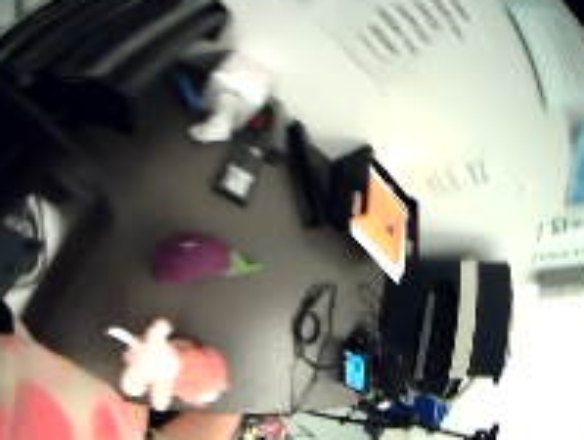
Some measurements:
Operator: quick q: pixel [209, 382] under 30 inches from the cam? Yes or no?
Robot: yes
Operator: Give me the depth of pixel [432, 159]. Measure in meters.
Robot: 0.580
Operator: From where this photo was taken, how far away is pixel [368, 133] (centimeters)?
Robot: 58.0
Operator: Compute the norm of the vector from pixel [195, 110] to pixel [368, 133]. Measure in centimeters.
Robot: 44.0
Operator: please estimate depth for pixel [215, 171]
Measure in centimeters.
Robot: 45.2
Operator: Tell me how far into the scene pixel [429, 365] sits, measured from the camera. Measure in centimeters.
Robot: 78.3
